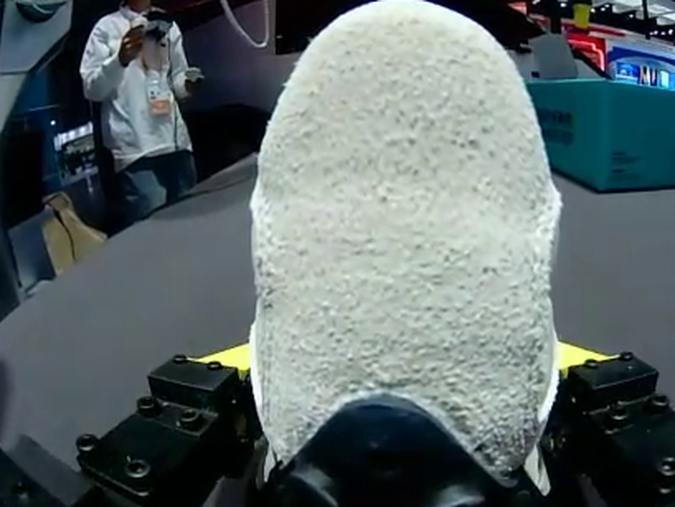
Q: Which sits closer to the camera, the surface at <500, 294> or the surface at <243, 52>, in this frame?
A: the surface at <500, 294>
Q: Please report the distance between the lens and the surface at <656, 266>.
A: 17.3 cm
Q: Would you say the surface at <385, 212> sits under 10 cm away from the camera? (yes/no)
A: yes
Q: Depth to the surface at <532, 321>, please.
A: 5.7 cm
